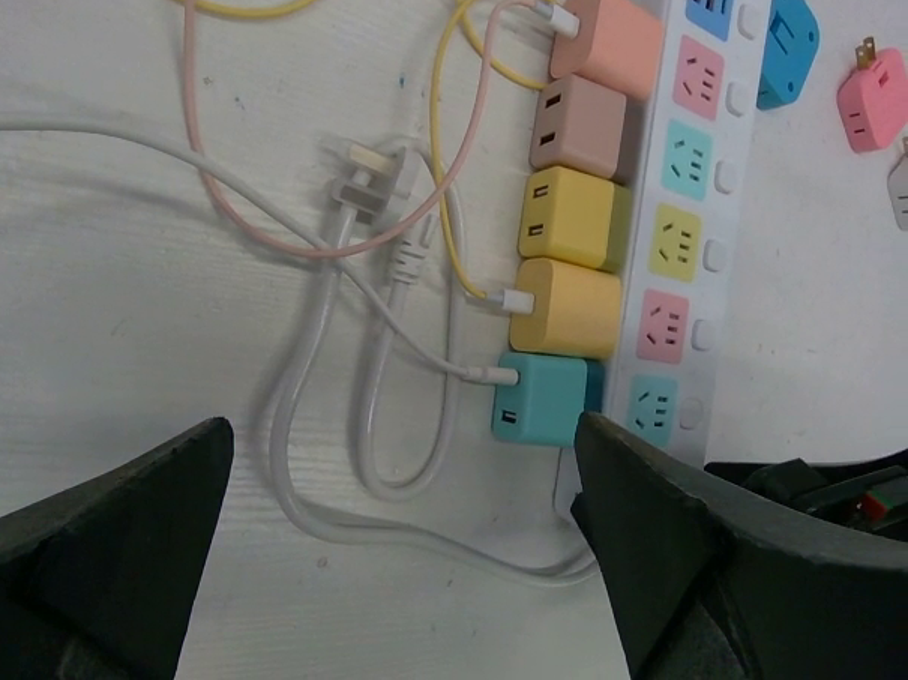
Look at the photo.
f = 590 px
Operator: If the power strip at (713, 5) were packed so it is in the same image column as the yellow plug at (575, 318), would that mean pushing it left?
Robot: Yes.
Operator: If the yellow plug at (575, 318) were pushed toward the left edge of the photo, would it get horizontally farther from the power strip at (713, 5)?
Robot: Yes.
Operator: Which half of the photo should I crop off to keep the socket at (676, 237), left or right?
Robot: Left.
